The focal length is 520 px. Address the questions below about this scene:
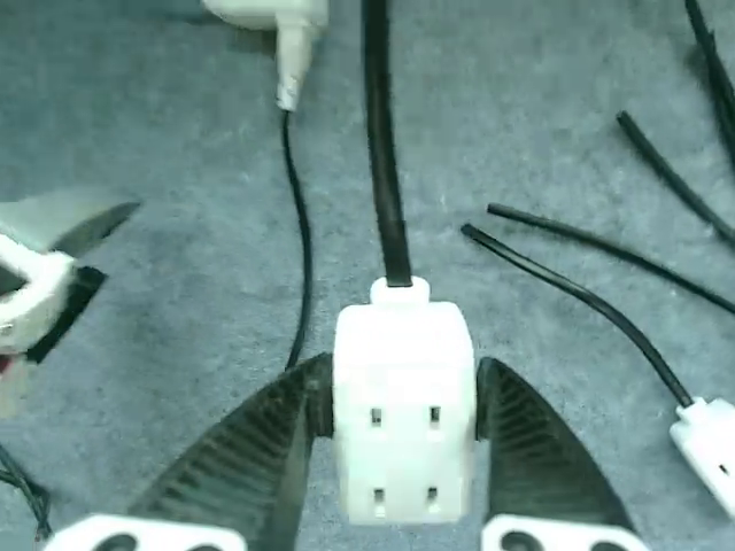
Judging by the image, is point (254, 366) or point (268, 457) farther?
point (254, 366)

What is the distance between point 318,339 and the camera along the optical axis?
25.9cm

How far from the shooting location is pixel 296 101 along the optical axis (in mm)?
250

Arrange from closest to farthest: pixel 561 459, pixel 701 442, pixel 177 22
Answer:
pixel 561 459 < pixel 701 442 < pixel 177 22

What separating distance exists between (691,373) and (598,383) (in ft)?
0.127

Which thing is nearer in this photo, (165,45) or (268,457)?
(268,457)

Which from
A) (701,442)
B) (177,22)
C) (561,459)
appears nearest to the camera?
(561,459)

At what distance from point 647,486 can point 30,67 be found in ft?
1.239

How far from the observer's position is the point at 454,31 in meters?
0.234

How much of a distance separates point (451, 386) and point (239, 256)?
0.175m

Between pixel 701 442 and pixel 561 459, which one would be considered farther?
pixel 701 442

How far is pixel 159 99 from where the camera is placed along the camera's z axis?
26.5 cm

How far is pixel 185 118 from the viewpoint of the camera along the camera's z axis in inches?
10.33

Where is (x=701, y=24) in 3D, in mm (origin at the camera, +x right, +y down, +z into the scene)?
(128, -101, 207)

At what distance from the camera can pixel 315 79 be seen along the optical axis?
0.814 feet

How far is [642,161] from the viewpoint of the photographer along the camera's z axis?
8.76 inches

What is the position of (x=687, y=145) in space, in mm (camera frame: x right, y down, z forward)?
(128, -55, 218)

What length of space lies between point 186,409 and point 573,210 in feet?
0.720

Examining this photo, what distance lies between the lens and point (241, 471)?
0.292ft

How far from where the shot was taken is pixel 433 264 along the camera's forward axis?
24.4 cm

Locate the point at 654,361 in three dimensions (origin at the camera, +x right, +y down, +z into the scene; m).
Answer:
(0.114, 0.036, 0.219)

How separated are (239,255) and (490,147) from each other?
134mm

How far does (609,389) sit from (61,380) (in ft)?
0.949
